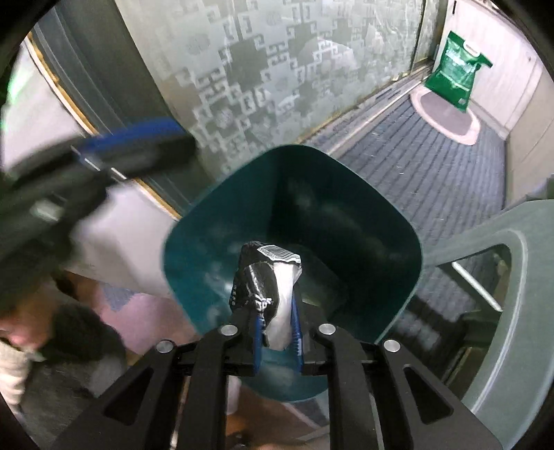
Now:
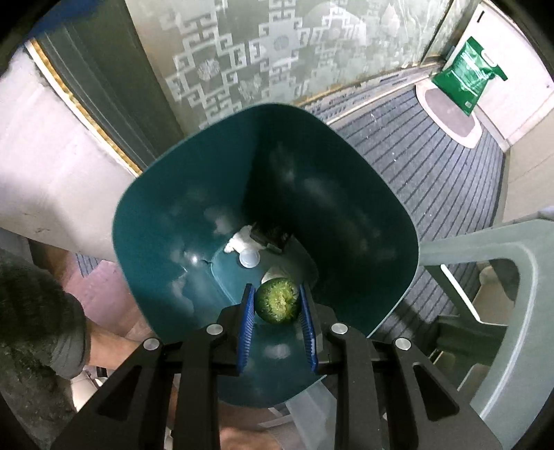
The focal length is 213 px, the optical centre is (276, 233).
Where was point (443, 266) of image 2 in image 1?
[455, 263]
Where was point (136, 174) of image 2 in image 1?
[172, 215]
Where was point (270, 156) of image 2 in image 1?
[288, 189]
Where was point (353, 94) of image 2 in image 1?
[353, 117]
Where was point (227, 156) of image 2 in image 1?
[252, 194]
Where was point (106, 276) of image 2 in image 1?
[139, 310]
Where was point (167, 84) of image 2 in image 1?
[191, 135]
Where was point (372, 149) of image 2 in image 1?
[379, 167]
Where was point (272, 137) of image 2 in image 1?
[287, 173]
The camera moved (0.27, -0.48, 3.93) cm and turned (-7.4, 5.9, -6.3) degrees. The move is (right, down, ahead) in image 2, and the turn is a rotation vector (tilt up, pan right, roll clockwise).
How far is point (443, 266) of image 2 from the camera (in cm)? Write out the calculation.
Same point in image 1: (455, 263)
Lens distortion: too large to triangulate
Depth: about 26.8 cm
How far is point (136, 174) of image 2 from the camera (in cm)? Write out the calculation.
Same point in image 1: (172, 215)
Lens distortion: too large to triangulate
Depth: about 20.5 cm
